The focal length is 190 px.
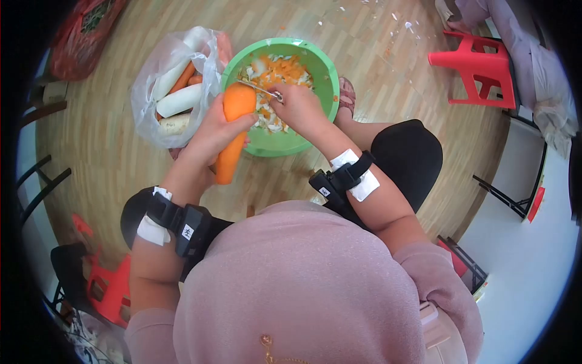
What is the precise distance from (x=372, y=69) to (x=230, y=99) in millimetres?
638

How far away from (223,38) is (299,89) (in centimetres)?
39.2

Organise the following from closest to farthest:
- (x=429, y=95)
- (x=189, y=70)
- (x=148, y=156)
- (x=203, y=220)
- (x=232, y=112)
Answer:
1. (x=203, y=220)
2. (x=232, y=112)
3. (x=189, y=70)
4. (x=148, y=156)
5. (x=429, y=95)

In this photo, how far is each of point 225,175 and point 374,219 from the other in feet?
0.815

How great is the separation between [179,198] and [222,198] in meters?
0.499

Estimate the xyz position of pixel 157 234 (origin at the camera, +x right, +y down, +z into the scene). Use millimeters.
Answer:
(-173, 67, 168)

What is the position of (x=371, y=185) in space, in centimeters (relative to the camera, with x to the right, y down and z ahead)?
(10.2, 0.9, 25.9)

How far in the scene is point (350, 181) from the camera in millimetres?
274

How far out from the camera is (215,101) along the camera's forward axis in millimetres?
248

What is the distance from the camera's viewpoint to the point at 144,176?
544mm

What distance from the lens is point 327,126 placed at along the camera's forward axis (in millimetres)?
270

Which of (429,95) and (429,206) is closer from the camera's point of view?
(429,95)

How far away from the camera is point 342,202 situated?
0.315m

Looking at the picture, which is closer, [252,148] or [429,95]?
[252,148]

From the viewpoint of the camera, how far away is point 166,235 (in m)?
0.179

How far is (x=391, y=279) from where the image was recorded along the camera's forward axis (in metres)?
0.135

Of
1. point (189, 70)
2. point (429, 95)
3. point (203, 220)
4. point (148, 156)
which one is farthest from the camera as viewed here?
point (429, 95)

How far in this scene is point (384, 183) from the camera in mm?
265

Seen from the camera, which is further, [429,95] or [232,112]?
[429,95]

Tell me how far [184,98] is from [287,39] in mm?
336

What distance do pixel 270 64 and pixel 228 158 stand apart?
1.293ft

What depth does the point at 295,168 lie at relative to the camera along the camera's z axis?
2.330 feet

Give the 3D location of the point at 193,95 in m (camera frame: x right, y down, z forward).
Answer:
(-0.308, -0.240, 0.434)
